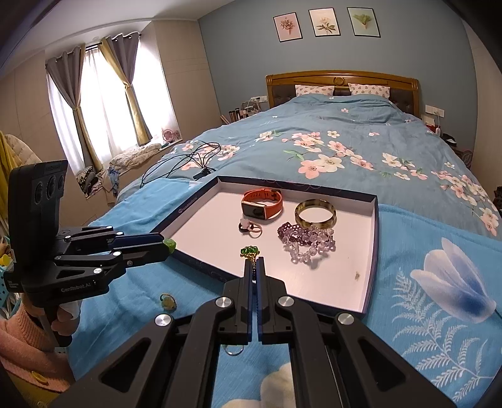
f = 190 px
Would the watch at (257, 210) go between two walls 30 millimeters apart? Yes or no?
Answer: No
